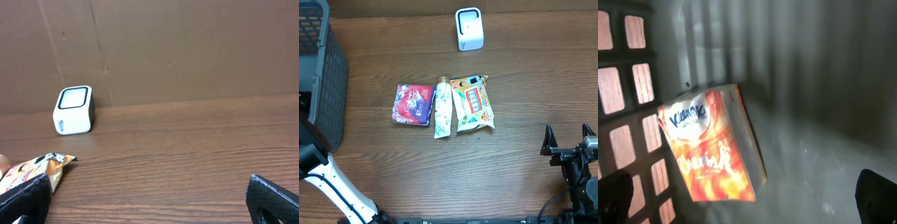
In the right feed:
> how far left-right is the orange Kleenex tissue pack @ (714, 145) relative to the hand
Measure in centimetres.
left by 1.6 cm
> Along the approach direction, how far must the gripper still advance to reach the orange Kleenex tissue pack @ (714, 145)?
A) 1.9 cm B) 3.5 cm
B
